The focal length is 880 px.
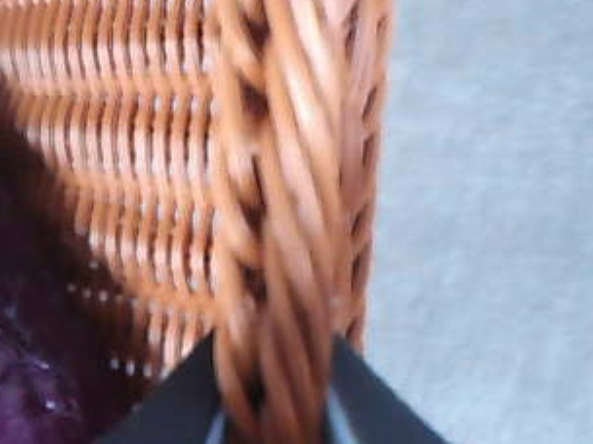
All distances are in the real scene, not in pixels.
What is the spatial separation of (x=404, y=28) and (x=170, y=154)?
0.220 m

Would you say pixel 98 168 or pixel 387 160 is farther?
pixel 387 160

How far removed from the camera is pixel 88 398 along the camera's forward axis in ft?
0.558

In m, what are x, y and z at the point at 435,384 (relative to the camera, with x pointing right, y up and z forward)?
(0.055, -0.064, 0.351)

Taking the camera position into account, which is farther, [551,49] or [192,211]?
[551,49]

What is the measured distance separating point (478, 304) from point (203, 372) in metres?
0.254

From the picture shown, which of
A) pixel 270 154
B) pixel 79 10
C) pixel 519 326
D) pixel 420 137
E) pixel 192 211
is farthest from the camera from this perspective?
pixel 420 137

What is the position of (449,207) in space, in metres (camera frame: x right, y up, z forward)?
(0.062, 0.006, 0.358)

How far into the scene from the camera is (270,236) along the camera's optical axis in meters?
0.097

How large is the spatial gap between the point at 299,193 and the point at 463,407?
10.61 inches

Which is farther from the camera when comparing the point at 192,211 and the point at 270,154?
the point at 192,211

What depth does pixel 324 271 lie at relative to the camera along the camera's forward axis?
0.098 m

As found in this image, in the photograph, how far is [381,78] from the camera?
124 millimetres

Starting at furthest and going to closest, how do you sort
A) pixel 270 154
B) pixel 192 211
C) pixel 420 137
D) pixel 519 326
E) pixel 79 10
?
pixel 420 137, pixel 519 326, pixel 79 10, pixel 192 211, pixel 270 154

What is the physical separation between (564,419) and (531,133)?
0.110 m

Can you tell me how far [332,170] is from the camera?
97 millimetres

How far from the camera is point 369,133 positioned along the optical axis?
0.401 feet

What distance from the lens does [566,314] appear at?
1.110 feet

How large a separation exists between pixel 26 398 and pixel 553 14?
0.887 ft

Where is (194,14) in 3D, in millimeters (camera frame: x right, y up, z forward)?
(-21, 43, 178)

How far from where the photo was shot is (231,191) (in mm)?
98

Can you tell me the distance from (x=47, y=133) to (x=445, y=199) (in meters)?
0.199

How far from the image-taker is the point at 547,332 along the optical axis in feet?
1.115
